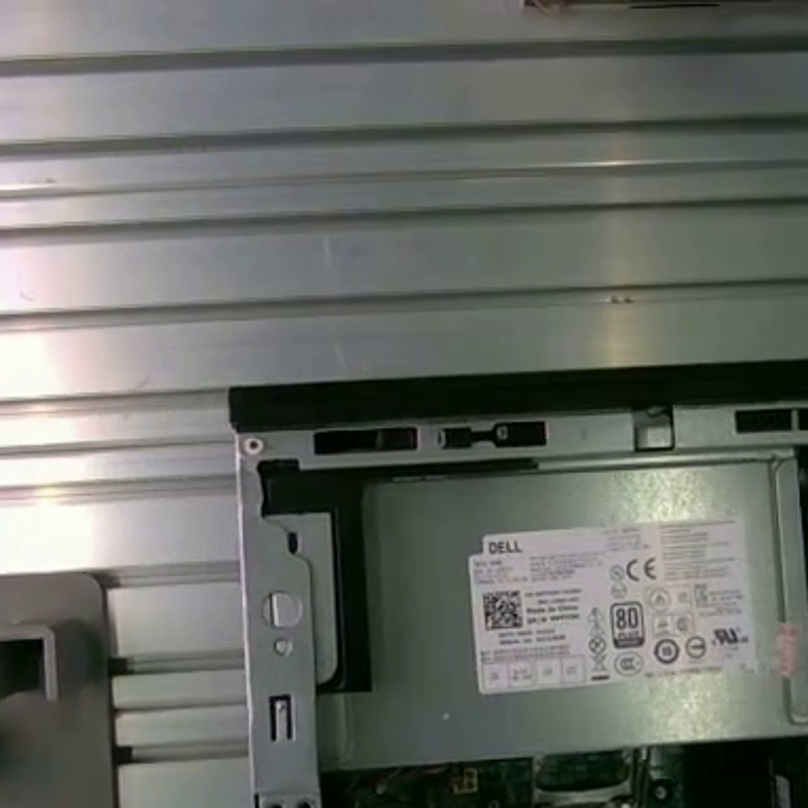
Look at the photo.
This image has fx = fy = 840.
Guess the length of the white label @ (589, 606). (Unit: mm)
77 millimetres
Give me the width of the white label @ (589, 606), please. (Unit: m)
0.041 metres
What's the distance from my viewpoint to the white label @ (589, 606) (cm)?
22.6 centimetres
